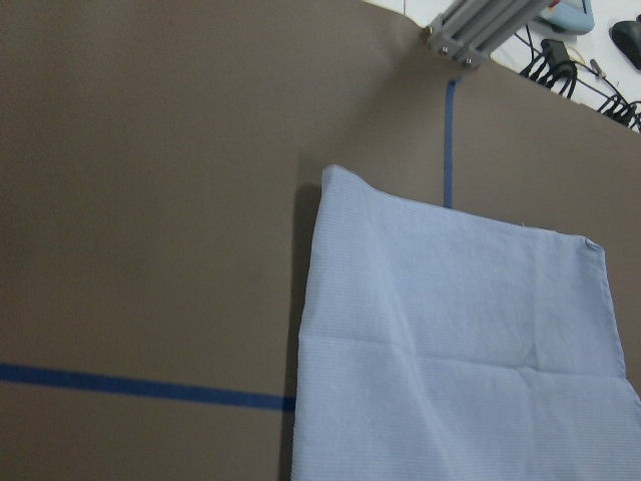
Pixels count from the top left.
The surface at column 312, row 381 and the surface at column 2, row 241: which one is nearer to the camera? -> Of the surface at column 312, row 381 and the surface at column 2, row 241, the lower depth value goes to the surface at column 2, row 241.
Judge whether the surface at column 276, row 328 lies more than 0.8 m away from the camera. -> no
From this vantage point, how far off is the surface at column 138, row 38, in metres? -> Measured from the camera, the surface at column 138, row 38 is 0.355 m away.
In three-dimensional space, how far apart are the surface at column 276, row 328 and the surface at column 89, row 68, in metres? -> The distance separating the surface at column 276, row 328 and the surface at column 89, row 68 is roughly 0.228 m.
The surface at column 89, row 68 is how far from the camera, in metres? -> The surface at column 89, row 68 sits 0.331 m from the camera.
